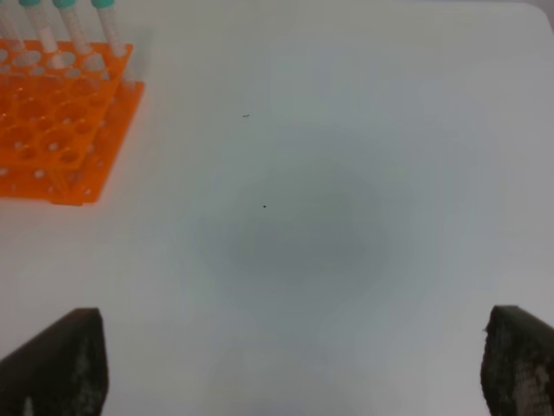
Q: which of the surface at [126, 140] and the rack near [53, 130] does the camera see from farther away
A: the surface at [126, 140]
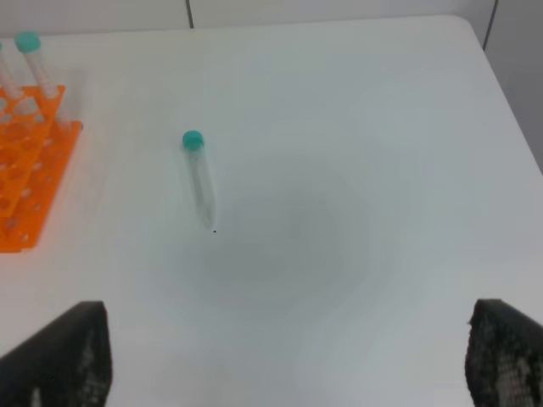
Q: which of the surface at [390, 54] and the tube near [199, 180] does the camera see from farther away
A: the surface at [390, 54]
